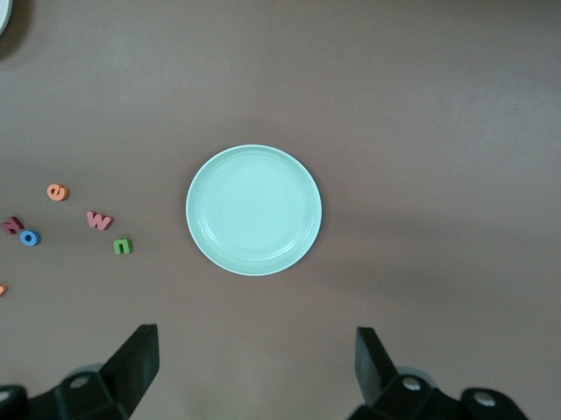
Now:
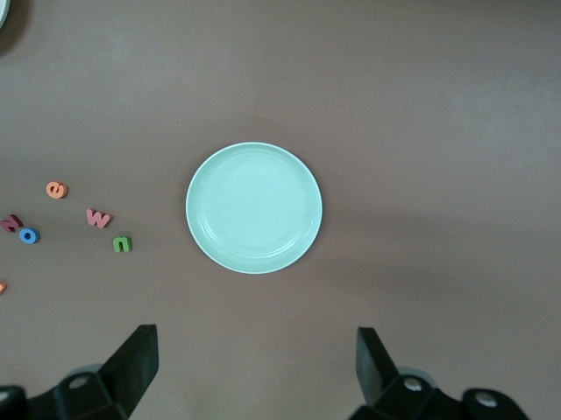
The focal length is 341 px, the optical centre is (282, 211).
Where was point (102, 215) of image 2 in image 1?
[103, 217]
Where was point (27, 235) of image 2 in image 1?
[28, 237]
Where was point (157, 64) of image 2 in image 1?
[157, 67]
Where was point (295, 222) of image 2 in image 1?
[295, 224]
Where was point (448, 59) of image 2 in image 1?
[446, 62]
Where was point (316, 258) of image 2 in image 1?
[315, 260]
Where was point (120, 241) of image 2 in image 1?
[120, 243]
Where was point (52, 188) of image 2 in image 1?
[52, 190]
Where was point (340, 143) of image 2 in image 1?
[339, 145]
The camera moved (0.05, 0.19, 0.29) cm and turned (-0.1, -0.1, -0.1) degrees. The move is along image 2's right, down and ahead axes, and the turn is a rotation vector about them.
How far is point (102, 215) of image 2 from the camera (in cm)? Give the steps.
Same point in image 1: (103, 217)
Lens distortion: small
Without the rotation = (103, 217) rotated by (0.1, 0.1, 0.1) degrees = (104, 216)
Parallax in x = 104 - 102 = 2 px, too small to triangulate
Estimated depth ≈ 52.2 cm
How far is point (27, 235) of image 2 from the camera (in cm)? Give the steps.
Same point in image 1: (28, 237)
Lens distortion: small
Without the rotation = (28, 237) rotated by (0.1, 0.1, 0.1) degrees = (29, 236)
Parallax in x = 29 - 27 = 2 px, too small to triangulate
Estimated depth ≈ 52.9 cm
